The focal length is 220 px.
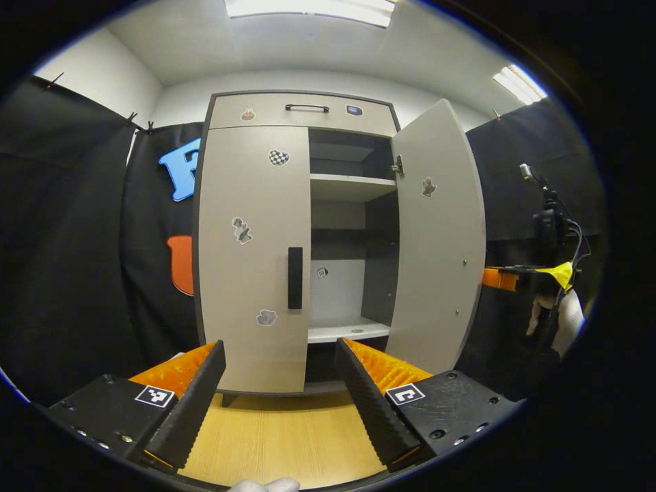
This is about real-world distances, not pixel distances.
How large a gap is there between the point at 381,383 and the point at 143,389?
11.5 cm

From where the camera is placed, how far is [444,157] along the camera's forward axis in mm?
327

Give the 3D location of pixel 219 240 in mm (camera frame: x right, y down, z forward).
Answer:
(-227, -13, 418)

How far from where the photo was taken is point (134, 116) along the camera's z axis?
0.59m

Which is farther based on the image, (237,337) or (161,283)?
(161,283)

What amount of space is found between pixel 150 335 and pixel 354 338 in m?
0.92

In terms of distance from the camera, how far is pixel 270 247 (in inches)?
17.69

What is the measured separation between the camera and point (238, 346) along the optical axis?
1.430 ft

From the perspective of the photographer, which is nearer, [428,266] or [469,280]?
[469,280]

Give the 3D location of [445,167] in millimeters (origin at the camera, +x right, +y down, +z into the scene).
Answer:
(219, -156, 333)

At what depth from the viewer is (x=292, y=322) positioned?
0.47 metres

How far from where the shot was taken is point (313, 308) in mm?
745

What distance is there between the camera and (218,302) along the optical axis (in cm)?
42.1

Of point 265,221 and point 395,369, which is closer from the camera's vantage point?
point 395,369

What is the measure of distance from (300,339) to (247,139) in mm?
553

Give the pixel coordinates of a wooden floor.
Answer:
[279, 437]

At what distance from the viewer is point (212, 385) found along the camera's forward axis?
0.309 ft

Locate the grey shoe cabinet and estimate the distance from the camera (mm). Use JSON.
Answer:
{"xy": [304, 109], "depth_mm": 464}

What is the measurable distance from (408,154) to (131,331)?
123.9 centimetres

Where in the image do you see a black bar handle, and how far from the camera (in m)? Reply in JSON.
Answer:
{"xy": [294, 277], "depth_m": 0.451}

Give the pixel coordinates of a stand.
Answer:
[546, 225]
